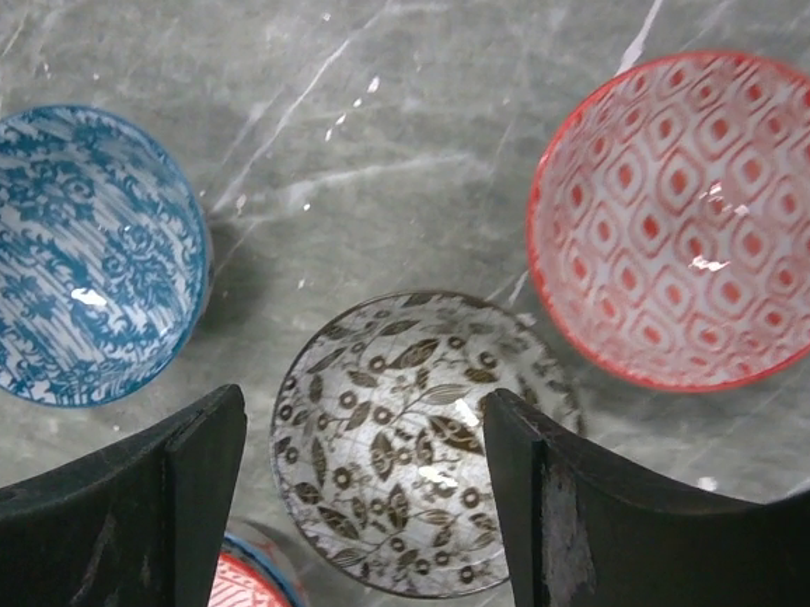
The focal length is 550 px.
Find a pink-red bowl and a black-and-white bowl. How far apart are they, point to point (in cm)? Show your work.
Pink-red bowl: pixel (683, 217), depth ≈ 23.3 cm
Black-and-white bowl: pixel (409, 442), depth ≈ 25.4 cm
Difference across the image ≈ 15.2 cm
Depth difference = 25.4 - 23.3 = 2.1 cm
Distance = sqrt(difference across the image^2 + depth difference^2) = sqrt(15.2^2 + 2.1^2) = 15.3 cm
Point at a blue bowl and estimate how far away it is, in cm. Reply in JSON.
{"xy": [59, 253], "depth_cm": 25.7}
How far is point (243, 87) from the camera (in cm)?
26.0
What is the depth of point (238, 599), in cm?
24.8
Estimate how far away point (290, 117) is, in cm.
25.9
